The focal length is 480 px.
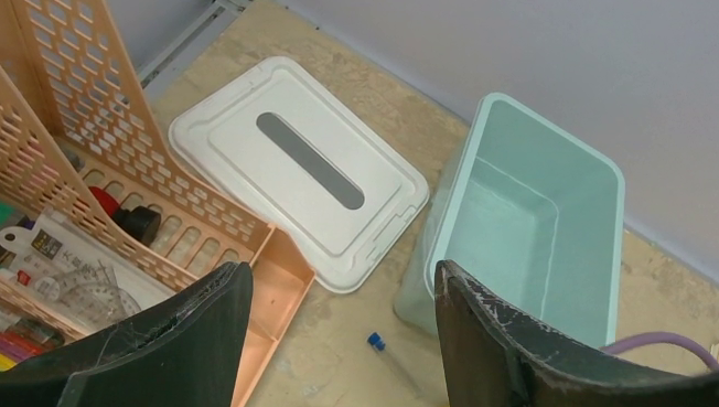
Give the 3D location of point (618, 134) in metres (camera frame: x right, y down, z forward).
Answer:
(0.366, -0.098, 0.660)

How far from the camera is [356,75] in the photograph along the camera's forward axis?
0.703m

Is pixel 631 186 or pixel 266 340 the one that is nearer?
pixel 266 340

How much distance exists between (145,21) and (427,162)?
41.1 cm

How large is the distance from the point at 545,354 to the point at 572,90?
643mm

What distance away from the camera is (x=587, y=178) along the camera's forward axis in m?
0.612

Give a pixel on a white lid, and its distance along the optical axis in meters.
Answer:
(301, 167), 0.584 meters

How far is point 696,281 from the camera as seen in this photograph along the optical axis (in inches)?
30.52

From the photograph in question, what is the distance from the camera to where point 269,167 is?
0.567 meters

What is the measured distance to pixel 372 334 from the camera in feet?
1.752

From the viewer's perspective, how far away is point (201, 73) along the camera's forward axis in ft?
1.991

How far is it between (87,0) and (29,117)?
8.7cm

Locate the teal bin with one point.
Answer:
(532, 222)

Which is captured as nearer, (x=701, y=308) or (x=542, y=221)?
(x=542, y=221)

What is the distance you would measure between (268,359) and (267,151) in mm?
244

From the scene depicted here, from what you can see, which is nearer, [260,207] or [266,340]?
[266,340]

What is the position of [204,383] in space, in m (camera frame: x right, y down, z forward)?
(-0.034, 0.039, 0.105)

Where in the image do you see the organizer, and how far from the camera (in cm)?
(24, 143), 33.3 cm

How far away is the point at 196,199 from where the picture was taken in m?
0.485

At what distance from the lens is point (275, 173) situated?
56.6 cm
